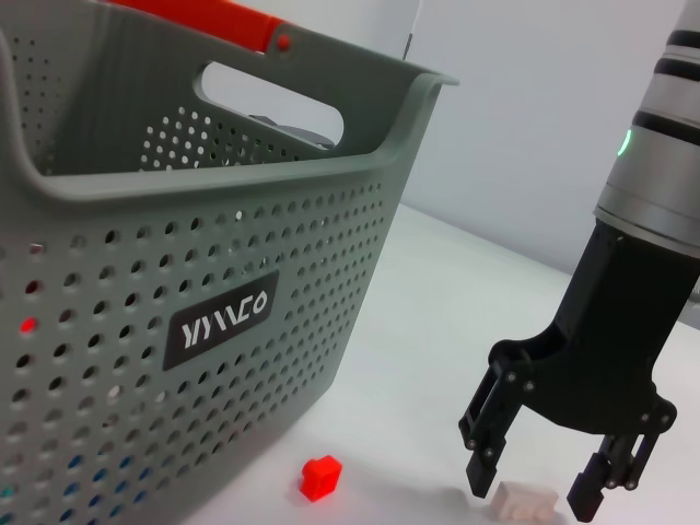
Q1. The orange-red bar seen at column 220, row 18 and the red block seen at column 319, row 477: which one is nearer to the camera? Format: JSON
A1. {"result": "red block"}

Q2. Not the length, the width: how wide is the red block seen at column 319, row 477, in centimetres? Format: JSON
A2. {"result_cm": 1.8}

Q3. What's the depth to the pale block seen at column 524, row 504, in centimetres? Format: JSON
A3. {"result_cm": 34.2}

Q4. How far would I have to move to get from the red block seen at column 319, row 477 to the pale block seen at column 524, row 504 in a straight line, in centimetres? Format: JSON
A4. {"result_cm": 11.0}

